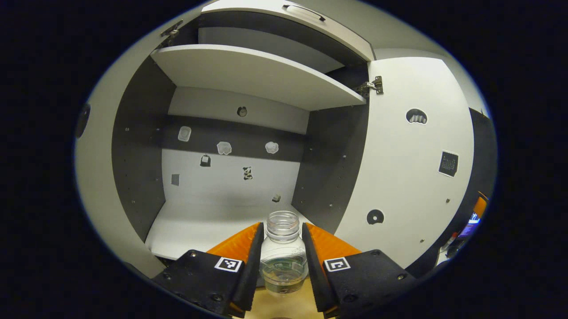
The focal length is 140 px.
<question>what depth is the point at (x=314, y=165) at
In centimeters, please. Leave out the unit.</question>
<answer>44.3</answer>
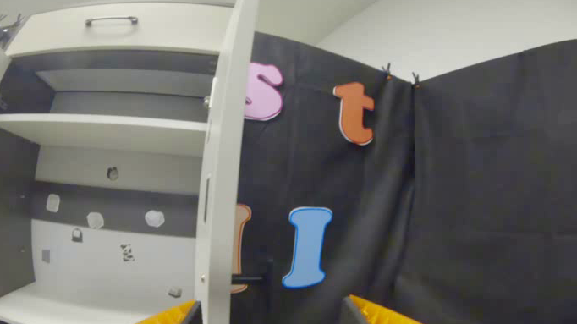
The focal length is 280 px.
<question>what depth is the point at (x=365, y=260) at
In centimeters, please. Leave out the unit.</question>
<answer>86.6</answer>
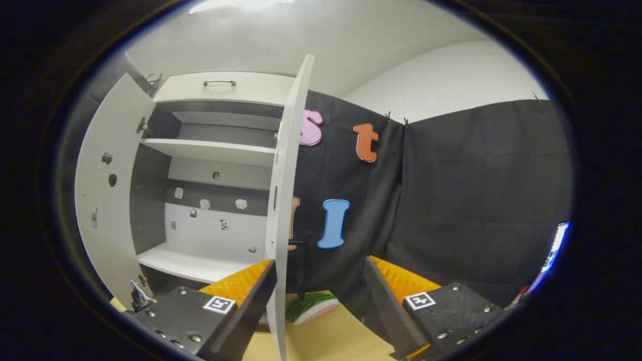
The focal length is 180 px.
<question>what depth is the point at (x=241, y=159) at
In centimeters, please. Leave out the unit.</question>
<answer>53.9</answer>
